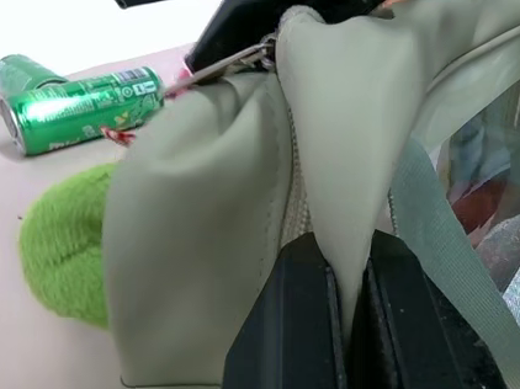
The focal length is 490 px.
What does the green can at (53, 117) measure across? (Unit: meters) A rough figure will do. 0.05 m wide.
